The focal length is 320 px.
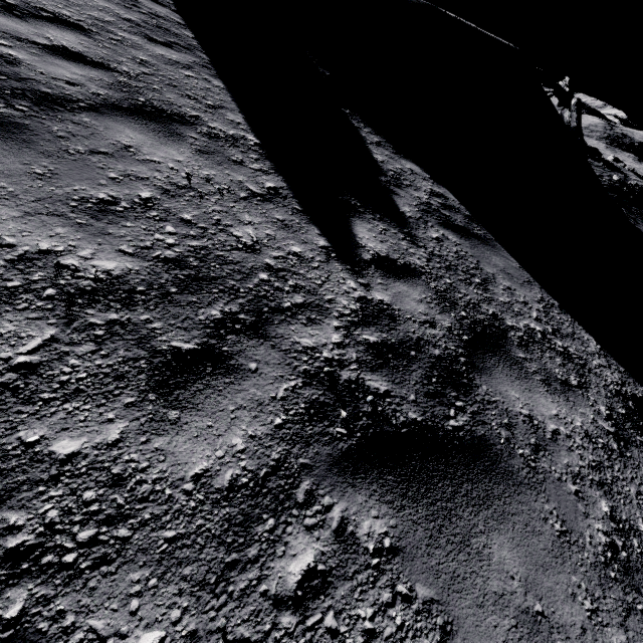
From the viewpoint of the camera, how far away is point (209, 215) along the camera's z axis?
2.65 m

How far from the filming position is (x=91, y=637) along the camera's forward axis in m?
0.99

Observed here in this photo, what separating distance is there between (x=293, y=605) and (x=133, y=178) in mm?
2952

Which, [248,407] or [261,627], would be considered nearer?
[261,627]

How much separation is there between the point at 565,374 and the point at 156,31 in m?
7.67

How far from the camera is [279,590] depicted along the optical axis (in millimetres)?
1259

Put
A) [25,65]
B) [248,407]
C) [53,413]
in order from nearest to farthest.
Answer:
[53,413]
[248,407]
[25,65]

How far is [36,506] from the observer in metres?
1.13

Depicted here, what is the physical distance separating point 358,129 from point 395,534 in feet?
22.6

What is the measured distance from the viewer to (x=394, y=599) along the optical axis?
140 centimetres

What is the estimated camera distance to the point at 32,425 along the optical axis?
127cm

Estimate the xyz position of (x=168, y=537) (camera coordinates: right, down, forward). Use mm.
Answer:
(-583, 820, 1223)

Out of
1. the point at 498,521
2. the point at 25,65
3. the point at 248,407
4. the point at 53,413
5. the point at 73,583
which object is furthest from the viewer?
the point at 25,65

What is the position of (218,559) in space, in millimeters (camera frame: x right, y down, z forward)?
(-398, 918, 1242)

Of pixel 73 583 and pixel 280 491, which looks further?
pixel 280 491

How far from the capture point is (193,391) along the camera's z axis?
1.63 metres

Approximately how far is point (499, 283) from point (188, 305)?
3.97 meters

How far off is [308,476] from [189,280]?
1408 millimetres

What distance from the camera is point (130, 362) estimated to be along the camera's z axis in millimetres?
1595

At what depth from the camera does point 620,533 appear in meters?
2.23

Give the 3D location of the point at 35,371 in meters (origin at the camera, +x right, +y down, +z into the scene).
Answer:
(-1.24, 0.22, 1.40)

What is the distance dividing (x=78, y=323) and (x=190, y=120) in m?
3.09

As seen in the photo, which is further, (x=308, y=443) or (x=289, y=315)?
(x=289, y=315)
